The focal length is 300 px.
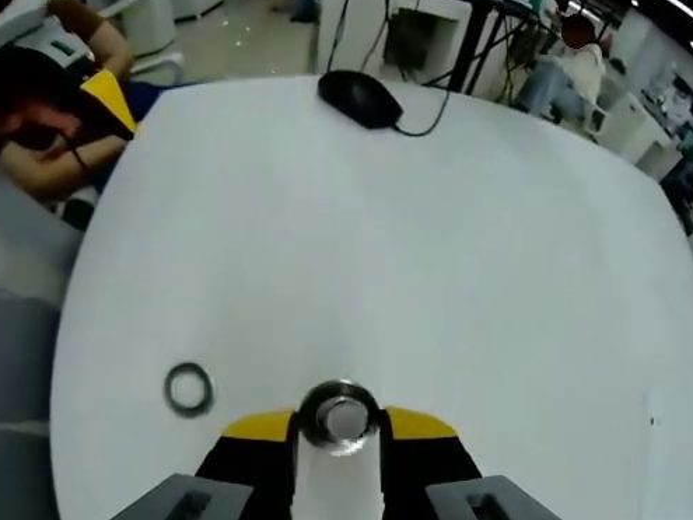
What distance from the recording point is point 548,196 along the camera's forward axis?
287 millimetres

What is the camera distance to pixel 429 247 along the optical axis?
0.743 feet

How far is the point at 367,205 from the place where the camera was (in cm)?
24.0

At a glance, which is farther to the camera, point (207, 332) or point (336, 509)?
point (207, 332)

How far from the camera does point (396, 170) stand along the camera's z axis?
0.27 metres

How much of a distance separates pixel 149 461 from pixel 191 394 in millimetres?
59

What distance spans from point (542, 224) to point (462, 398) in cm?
20.3

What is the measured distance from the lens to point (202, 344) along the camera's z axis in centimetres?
17.0

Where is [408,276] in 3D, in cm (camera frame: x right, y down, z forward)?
(4.4, 1.2, 21.1)

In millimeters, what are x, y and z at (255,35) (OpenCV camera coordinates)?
(-884, -2347, 2330)

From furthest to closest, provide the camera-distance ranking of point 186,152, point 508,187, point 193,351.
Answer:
point 508,187 → point 186,152 → point 193,351

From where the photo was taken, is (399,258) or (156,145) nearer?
(399,258)

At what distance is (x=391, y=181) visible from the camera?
0.26m

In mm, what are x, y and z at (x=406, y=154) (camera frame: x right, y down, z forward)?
(60, -105, 280)

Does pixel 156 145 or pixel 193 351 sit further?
pixel 156 145

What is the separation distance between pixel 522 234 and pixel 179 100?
0.43 m

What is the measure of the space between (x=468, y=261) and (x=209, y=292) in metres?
0.20

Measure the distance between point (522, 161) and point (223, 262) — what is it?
0.35 meters

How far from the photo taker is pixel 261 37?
2303 mm

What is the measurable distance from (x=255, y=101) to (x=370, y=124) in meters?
0.14

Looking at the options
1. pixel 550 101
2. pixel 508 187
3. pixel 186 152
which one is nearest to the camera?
pixel 186 152

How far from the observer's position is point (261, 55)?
2026mm

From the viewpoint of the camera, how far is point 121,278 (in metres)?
0.18
